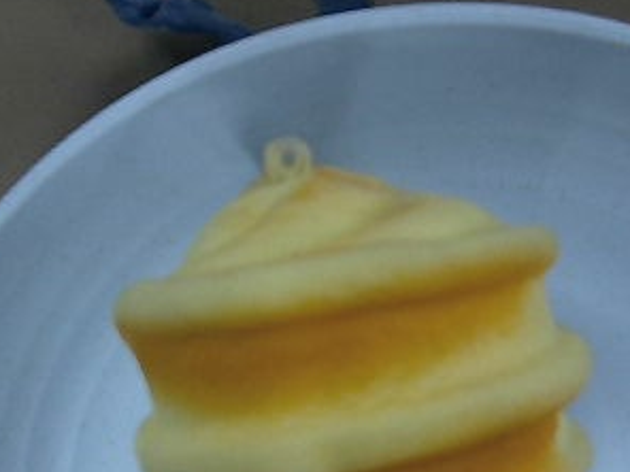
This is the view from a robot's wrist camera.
Q1. Straight-line distance, the point at (597,183) to the point at (260,94), in cm? Leave out the unit.
A1. 5.9

Q2. How far is the point at (252,92) from the point at (548,118), in cm? Leave out the unit.
A2. 4.8

Q3. how much behind the point at (173,405) is the point at (260,94)
Give it in cm. Leave out the unit.
A3. 2.6

Q4. Estimate depth: the point at (548,118). Give it in cm. Leave out the unit.
A4. 16.2

Q5. I'd like the distance from the camera to the point at (252,92). Give it in cm. Leave out the unit.
A5. 15.8

Q6. The point at (469,132) is how far from the camera, in cm? Leave out the unit.
A6. 16.7

Q7. I'd like the distance from the camera to the point at (597,183). Give it in cm. Leave out the unit.
A7. 16.9

Q8. depth from camera for the point at (316,64)
Give it in cm. Leave out the unit.
A8. 15.5

